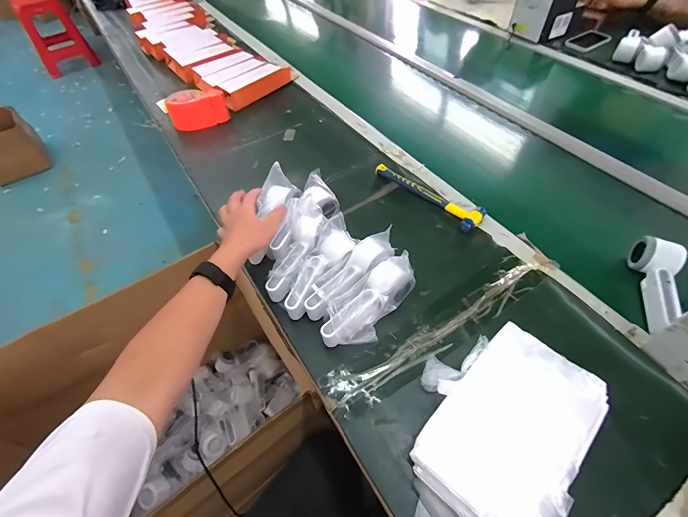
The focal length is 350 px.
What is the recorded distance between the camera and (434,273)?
2.006 ft

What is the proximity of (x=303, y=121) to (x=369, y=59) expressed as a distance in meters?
1.353

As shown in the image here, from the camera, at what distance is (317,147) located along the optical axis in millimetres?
860

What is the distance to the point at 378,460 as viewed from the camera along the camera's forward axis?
1.448 ft

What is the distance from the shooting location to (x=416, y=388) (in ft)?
1.596

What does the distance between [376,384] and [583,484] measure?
0.268 metres

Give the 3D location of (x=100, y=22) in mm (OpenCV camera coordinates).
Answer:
(-1025, -991, 1486)

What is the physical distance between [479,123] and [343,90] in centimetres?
77.9

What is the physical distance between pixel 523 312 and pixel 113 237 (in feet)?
6.528

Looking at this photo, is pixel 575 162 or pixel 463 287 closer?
pixel 463 287

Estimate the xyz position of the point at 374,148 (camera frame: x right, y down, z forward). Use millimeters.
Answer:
(72, -258, 832)

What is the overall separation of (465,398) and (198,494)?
1.423ft

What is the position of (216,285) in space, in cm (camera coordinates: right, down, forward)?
(-17.3, 3.7, 48.3)

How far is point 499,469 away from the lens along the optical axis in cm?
39.8

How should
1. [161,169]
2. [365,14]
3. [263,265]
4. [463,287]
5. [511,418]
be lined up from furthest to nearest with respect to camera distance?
[365,14]
[161,169]
[263,265]
[463,287]
[511,418]

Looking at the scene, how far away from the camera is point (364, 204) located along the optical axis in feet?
2.365

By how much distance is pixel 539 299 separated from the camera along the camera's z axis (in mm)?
548

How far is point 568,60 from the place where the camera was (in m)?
1.053

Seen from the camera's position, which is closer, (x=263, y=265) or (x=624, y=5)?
(x=263, y=265)

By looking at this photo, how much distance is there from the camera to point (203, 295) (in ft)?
1.526

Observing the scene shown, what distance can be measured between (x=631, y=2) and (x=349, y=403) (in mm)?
1470

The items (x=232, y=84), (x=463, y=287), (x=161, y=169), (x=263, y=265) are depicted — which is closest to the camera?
(x=463, y=287)

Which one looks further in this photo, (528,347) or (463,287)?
(463,287)
